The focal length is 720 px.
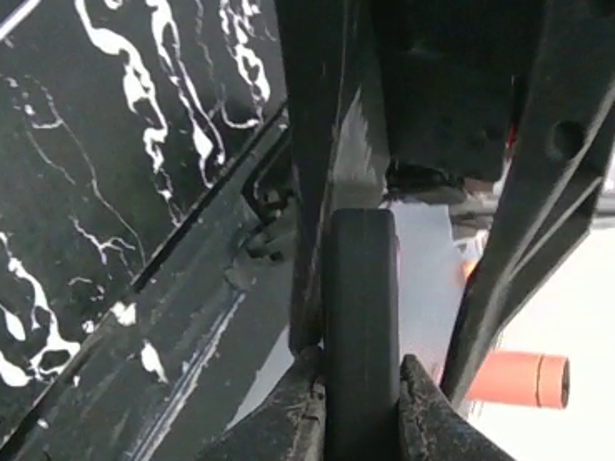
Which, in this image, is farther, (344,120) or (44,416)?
(44,416)

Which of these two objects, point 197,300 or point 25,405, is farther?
point 197,300

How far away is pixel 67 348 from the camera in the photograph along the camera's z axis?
35.2cm

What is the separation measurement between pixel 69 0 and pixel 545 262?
0.859 ft

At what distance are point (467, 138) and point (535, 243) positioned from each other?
1.52 inches

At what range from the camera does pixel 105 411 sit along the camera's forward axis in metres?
0.374

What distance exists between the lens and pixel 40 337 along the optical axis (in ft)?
1.112

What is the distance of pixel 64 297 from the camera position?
0.351 metres

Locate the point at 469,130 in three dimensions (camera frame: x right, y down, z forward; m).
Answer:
(0.048, -0.029, 0.210)

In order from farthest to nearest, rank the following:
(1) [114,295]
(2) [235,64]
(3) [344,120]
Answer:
(2) [235,64] > (1) [114,295] > (3) [344,120]

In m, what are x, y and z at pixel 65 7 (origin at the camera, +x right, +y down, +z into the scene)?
(-0.113, -0.105, 0.355)

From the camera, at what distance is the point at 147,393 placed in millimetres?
401

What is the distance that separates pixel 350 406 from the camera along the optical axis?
108 millimetres

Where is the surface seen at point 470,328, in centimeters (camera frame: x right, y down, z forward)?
(4.3, 2.6, 18.4)

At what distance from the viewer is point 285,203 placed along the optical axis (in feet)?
1.681

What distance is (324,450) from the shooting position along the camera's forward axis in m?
0.087

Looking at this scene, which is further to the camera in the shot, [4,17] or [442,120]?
[4,17]

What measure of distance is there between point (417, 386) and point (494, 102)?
112 mm

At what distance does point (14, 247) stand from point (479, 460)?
0.287 m

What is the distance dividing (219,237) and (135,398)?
0.115 meters

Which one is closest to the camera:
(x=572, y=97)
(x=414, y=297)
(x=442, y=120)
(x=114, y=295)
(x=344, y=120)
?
(x=572, y=97)

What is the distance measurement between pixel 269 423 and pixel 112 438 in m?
0.307

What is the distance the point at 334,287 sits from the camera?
0.122m
